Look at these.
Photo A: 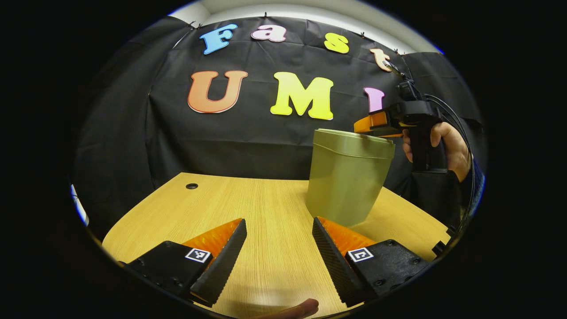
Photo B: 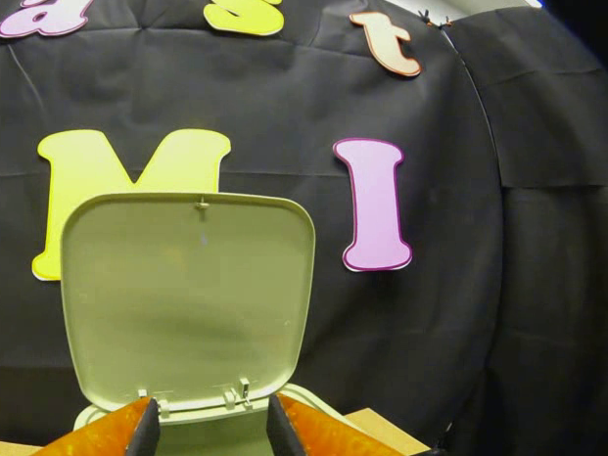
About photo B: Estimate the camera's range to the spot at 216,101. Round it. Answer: Its depth is about 56 cm.
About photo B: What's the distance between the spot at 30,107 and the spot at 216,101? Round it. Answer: Estimated: 35 cm.
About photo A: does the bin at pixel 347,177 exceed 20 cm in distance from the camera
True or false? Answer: true
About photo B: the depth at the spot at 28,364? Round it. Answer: Approximately 29 cm.
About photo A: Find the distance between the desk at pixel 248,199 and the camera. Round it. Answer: That's 45 cm.
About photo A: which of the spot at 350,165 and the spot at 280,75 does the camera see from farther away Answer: The spot at 280,75, it's more distant.
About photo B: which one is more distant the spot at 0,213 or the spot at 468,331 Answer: The farther one is the spot at 468,331.
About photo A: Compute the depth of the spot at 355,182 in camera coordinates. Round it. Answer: Estimated at 29 cm.
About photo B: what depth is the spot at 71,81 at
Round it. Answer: Approximately 40 cm.
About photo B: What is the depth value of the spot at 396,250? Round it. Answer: Estimated at 58 cm.
